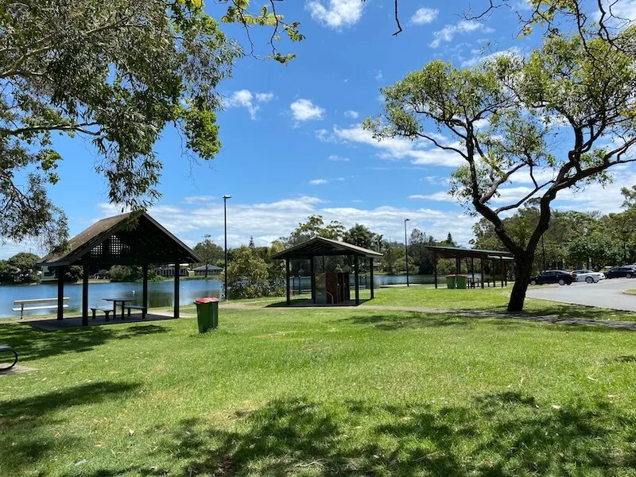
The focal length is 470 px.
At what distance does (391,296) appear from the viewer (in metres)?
26.2

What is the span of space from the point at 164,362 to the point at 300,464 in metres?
5.33

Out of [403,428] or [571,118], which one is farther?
[571,118]

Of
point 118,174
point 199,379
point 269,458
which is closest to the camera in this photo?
point 269,458

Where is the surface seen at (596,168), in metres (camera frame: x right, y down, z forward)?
(8.94, -2.26, 14.97)

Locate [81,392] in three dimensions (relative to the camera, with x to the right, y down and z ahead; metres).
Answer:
(-3.28, 2.13, 6.47)

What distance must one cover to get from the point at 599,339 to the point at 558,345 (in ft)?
4.43

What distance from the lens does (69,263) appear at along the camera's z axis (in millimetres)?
15859

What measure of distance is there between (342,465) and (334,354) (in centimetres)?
466

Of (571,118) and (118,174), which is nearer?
(118,174)

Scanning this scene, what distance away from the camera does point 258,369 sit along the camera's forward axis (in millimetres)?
7355

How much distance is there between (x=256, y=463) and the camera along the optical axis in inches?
149

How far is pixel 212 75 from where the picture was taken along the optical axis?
11.5 metres

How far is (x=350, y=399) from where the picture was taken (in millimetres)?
5414

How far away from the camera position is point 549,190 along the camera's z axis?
16.3 meters

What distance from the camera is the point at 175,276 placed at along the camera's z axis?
63.4 feet

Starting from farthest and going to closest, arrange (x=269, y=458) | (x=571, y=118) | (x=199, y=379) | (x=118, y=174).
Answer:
(x=571, y=118) → (x=118, y=174) → (x=199, y=379) → (x=269, y=458)

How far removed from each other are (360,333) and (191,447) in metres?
7.34

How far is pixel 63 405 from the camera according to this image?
576cm

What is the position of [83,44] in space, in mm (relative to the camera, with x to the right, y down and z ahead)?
(-3935, -3243, 7816)

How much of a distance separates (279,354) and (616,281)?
44.7m

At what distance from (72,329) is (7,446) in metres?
11.9
